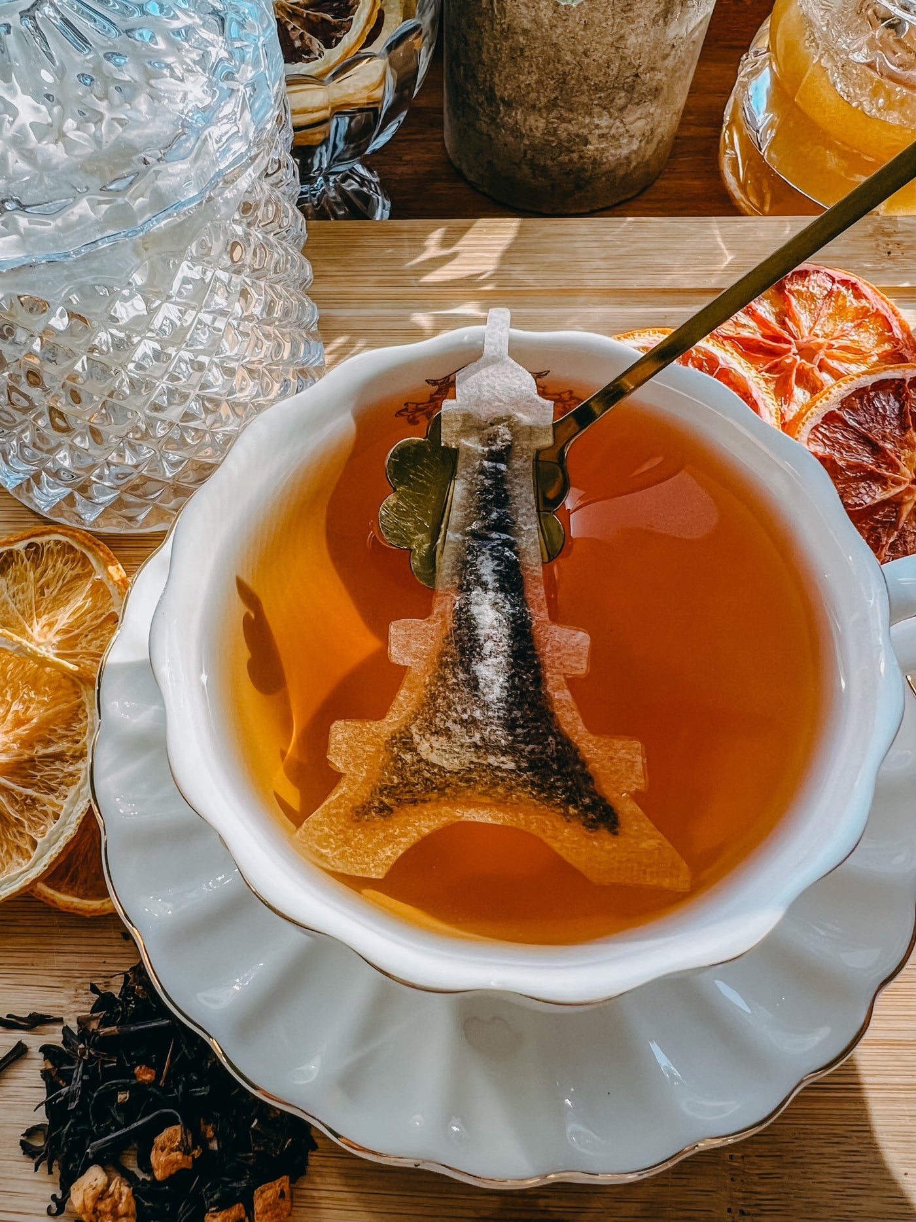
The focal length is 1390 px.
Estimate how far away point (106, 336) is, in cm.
23.1
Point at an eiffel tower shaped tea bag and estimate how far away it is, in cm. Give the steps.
Pixel: (487, 682)
Endpoints: (493, 311), (493, 819)
Apparent span = 819 − 311 = 508 px
Physical span ≈ 7.3 cm
Distance = focal length × physical span ÷ apparent span = 1390 × 7.3 ÷ 508 = 20.0 cm
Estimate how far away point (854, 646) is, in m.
0.186
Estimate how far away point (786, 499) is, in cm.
19.8
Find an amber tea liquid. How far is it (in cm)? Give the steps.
Pixel: (645, 676)
Endpoints: (235, 666), (821, 671)
Apparent span = √((821 − 235)² + (671 − 666)²) = 586 px
Physical span ≈ 8.8 cm
Distance = focal length × physical span ÷ apparent span = 1390 × 8.8 ÷ 586 = 20.9 cm
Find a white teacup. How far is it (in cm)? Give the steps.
Pixel: (486, 962)
Endpoints: (163, 607), (883, 754)
Apparent span = √((883 − 163)² + (754 − 607)²) = 735 px
Physical span ≈ 9.7 cm
Distance = focal length × physical span ÷ apparent span = 1390 × 9.7 ÷ 735 = 18.3 cm
